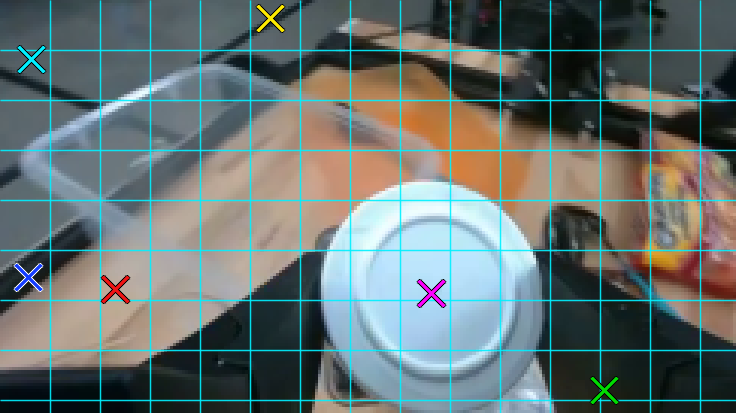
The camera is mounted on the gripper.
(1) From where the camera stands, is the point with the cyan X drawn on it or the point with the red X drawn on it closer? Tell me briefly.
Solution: the point with the red X drawn on it
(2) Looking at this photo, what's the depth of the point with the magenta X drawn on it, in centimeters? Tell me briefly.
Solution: Roughly 9 cm from the viewpoint.
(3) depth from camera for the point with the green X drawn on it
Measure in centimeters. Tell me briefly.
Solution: Approximately 7 cm.
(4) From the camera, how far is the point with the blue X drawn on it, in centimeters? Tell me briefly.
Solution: The camera is 43 cm from the point with the blue X drawn on it.
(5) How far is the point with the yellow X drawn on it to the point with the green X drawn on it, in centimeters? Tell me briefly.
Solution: About 322 cm.
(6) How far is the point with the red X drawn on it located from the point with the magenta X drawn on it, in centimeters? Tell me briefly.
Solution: Approximately 42 cm.
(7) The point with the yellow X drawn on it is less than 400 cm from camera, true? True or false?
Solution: True
